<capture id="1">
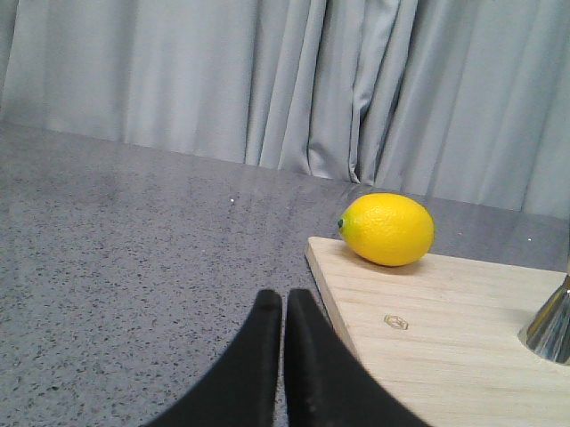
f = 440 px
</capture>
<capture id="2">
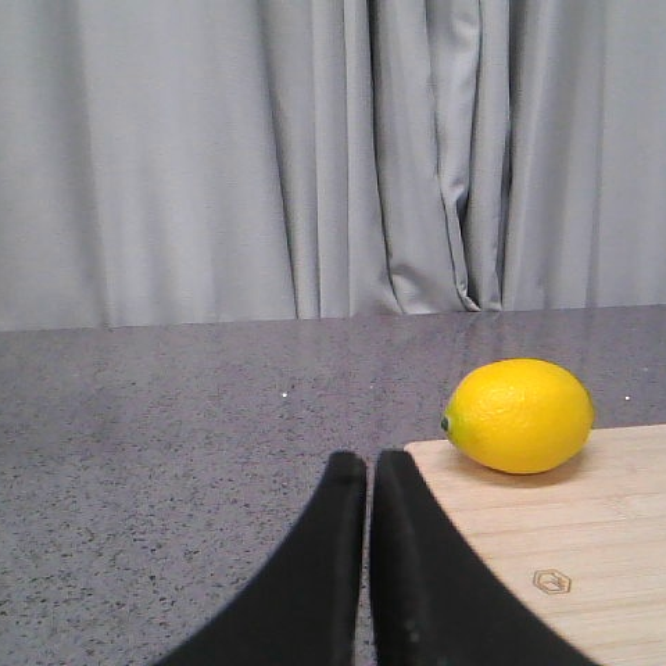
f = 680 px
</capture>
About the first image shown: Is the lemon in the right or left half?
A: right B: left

A

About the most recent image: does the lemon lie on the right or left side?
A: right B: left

A

